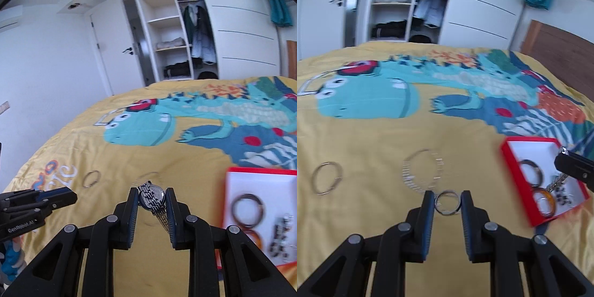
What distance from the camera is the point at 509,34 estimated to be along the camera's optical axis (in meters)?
1.283

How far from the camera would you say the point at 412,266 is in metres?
0.179

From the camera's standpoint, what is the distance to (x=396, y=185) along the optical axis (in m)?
0.264

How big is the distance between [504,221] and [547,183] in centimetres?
16.5

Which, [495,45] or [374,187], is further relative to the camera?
[495,45]

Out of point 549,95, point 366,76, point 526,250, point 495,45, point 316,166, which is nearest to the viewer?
point 526,250

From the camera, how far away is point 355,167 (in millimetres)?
269

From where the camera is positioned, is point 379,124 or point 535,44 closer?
point 379,124

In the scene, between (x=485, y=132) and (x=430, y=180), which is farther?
(x=485, y=132)

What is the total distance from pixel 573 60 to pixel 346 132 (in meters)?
1.310

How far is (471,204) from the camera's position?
3.85 inches

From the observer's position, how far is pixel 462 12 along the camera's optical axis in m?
1.053

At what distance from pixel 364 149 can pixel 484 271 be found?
302 millimetres

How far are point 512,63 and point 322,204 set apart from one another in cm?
109.2

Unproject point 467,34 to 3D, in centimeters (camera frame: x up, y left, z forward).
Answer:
(103.8, -19.9, 122.5)

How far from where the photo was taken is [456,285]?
0.167 meters

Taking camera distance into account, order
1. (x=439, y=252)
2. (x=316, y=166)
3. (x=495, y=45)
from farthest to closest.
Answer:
(x=495, y=45) → (x=316, y=166) → (x=439, y=252)

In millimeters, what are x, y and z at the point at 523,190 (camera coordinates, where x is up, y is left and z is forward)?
(-82, -151, 287)

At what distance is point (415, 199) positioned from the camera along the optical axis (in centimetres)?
25.4

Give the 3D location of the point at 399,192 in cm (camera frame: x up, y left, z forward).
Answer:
(-7.2, 7.6, 25.7)

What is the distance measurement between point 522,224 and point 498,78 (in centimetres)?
68.9

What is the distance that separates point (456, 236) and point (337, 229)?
0.601 feet

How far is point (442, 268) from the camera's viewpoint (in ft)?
0.604
